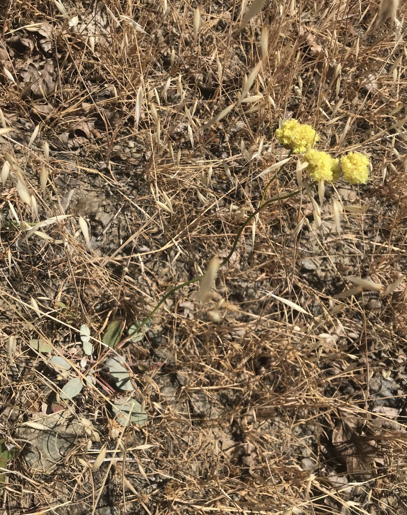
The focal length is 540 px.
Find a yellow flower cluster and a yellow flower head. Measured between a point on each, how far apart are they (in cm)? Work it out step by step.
Yellow flower cluster: at (319, 158), depth ≈ 29.1 cm
Yellow flower head: at (296, 136), depth ≈ 31.2 cm
Gap across the image ≈ 1.9 cm
Depth gap = 31.2 − 29.1 = 2.1 cm
Straight-line distance = √(gap across the image² + depth gap²) = √(1.9² + 2.1²) = 2.8 cm
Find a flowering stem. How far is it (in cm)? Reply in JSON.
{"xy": [221, 265], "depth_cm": 28.8}
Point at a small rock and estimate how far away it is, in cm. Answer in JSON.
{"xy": [51, 440], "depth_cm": 37.0}
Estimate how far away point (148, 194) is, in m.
0.437
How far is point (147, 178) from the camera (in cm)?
43.7
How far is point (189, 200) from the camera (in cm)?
43.9
